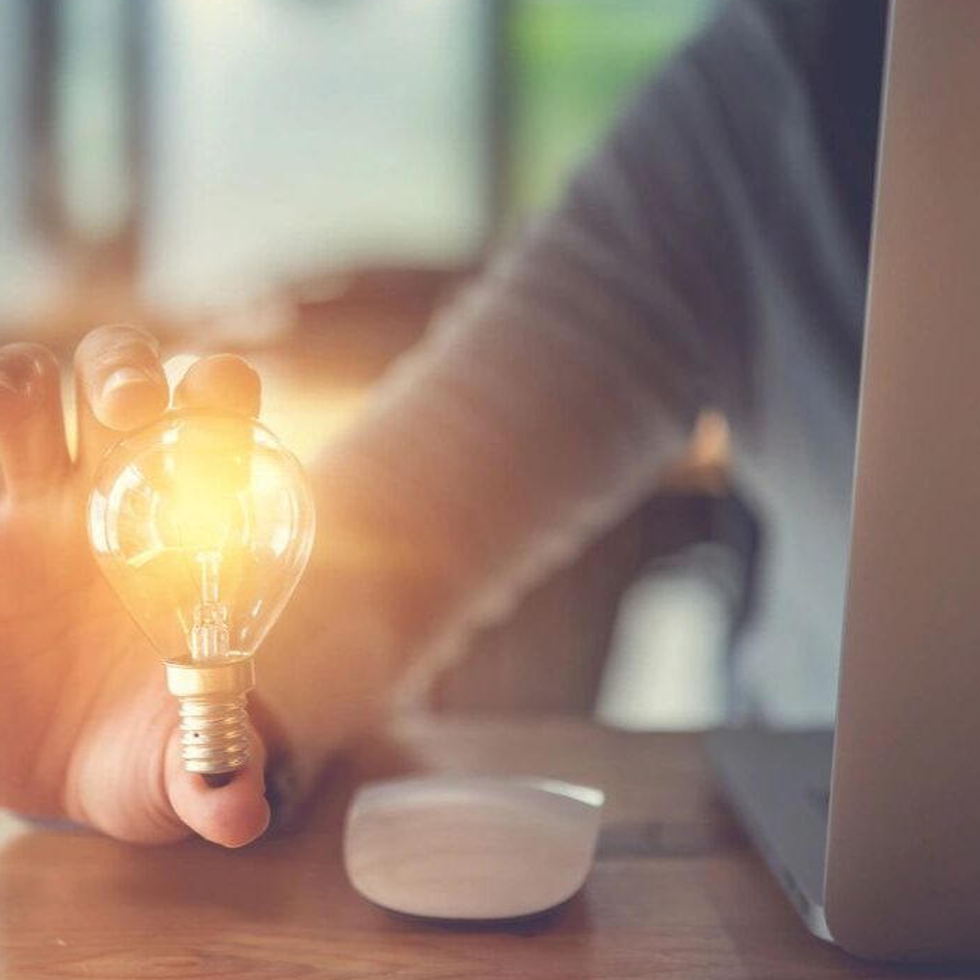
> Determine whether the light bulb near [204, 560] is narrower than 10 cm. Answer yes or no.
Yes.
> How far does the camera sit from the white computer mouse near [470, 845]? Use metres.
0.461 m.
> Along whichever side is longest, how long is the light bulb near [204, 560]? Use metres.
0.080 m.
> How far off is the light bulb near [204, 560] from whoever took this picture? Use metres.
0.407 m.
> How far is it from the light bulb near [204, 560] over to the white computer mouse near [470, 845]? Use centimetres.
10.7 cm.
